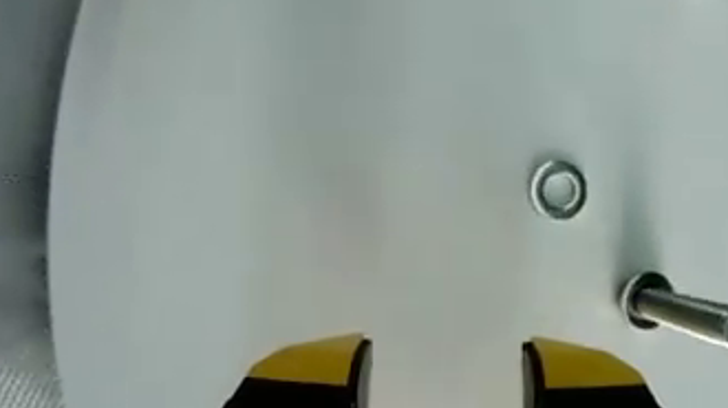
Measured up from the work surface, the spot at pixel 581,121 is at 0 centimetres.
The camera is 15 centimetres above the work surface.
